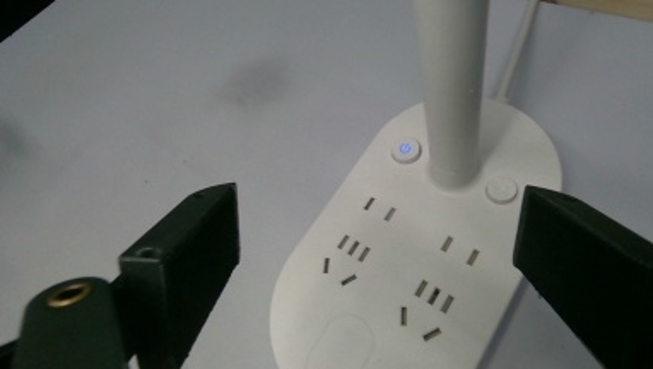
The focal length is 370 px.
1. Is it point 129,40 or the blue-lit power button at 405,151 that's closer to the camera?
blue-lit power button at 405,151
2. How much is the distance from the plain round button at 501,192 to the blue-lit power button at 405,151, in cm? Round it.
5
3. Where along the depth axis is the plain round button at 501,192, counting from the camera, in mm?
172
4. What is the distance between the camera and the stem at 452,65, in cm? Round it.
12
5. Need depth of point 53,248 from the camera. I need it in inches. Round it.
11
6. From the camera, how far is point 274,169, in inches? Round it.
10
